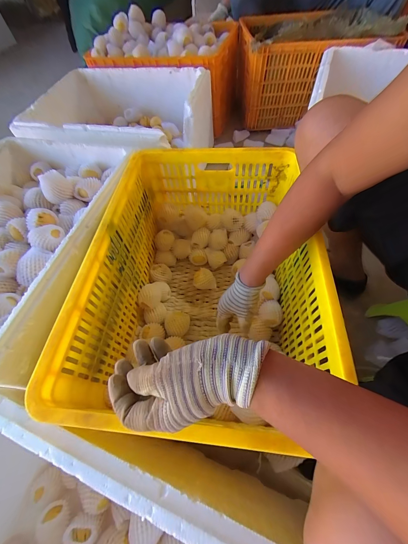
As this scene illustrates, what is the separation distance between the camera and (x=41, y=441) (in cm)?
27.8

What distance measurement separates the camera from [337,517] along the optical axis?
18.2 centimetres

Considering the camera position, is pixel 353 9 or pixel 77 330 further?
pixel 353 9

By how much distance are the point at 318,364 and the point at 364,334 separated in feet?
1.17

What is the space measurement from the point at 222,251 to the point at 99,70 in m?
0.93

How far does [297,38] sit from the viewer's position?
0.90m

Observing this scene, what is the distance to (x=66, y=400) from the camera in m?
0.33

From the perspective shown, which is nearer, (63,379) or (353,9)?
(63,379)

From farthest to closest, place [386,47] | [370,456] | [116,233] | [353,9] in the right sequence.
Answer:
[353,9] > [386,47] > [116,233] > [370,456]

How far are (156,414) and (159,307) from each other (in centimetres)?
44.2

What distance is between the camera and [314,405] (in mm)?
165

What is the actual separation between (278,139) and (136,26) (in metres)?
0.81

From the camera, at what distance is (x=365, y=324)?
0.62 m

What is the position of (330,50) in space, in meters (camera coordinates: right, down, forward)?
(0.484, -0.850, 0.872)

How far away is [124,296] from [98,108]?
0.89 m

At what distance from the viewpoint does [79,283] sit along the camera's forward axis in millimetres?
383

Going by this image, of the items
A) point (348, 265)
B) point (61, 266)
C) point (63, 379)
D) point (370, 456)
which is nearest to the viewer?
point (370, 456)

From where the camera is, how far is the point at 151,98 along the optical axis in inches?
40.18

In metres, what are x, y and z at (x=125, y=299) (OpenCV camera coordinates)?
(-0.186, 0.064, 0.539)

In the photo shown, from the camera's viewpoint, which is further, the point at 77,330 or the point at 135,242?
the point at 135,242

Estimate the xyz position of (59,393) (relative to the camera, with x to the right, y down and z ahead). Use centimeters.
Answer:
(-20.8, 17.4, 32.8)

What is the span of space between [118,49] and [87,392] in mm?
1374

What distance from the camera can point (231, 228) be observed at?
2.312ft
